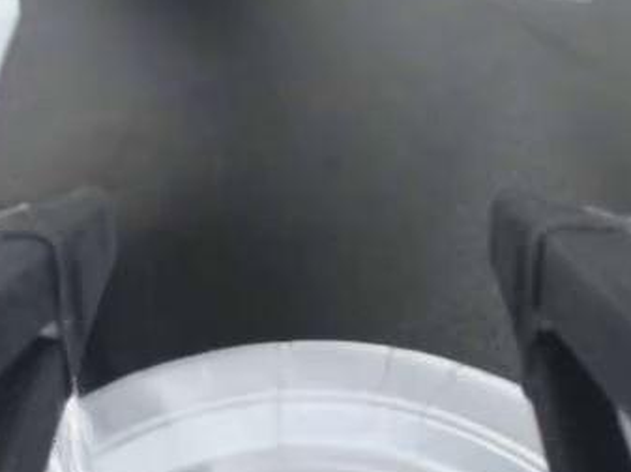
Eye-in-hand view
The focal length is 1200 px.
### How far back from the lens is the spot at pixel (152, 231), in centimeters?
41.9cm

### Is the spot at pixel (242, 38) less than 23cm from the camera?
No

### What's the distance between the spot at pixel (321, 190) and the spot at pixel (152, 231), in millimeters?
61mm

